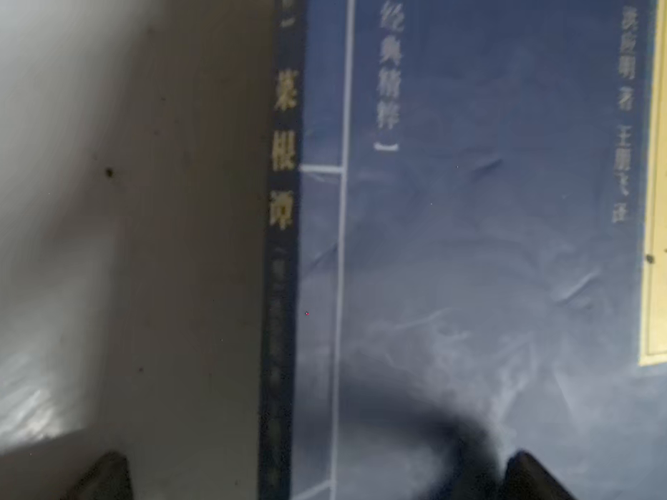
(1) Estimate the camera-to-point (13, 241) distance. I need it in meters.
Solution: 0.081 m.
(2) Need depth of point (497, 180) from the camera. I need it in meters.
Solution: 0.092 m.
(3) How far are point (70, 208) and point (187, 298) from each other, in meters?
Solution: 0.033 m.
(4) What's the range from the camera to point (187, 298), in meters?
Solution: 0.112 m.
